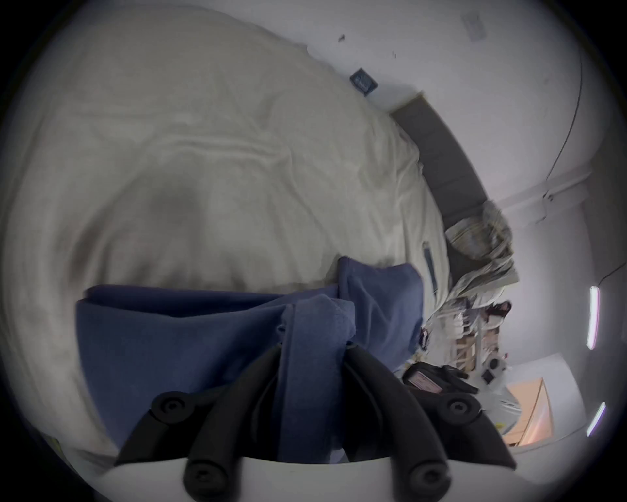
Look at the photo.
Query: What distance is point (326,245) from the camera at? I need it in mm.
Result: 223 mm
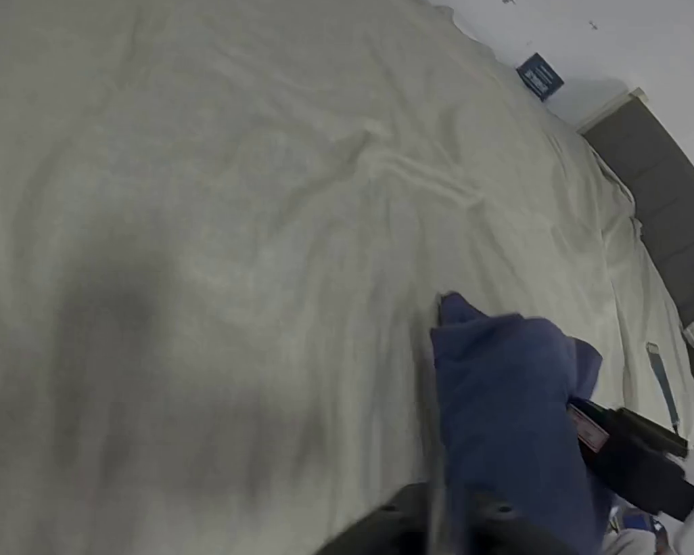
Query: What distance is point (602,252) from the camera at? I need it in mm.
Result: 472 mm
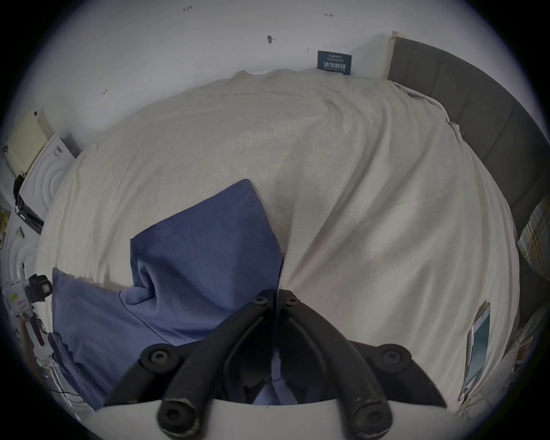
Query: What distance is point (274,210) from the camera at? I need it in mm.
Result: 164 mm
